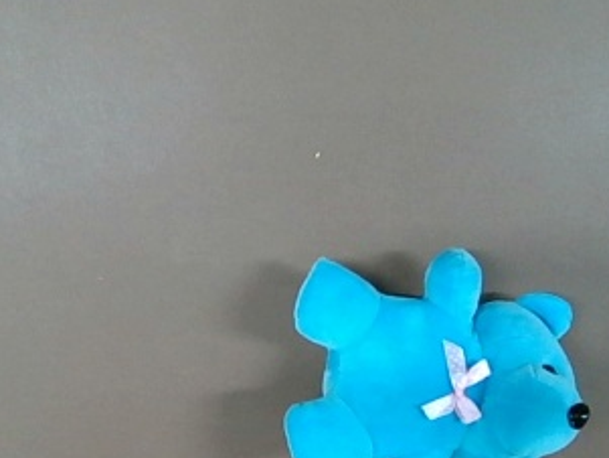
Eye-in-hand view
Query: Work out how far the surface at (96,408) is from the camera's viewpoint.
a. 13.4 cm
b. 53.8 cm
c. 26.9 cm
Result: b
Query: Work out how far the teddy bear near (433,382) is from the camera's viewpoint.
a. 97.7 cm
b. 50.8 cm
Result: b
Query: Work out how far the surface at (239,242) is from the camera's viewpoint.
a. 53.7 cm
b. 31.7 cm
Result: a
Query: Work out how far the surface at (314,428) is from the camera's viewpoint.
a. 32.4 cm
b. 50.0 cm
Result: b
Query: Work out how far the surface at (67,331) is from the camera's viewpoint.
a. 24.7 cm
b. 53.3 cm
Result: b
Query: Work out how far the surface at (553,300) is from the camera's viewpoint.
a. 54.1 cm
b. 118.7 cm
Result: a
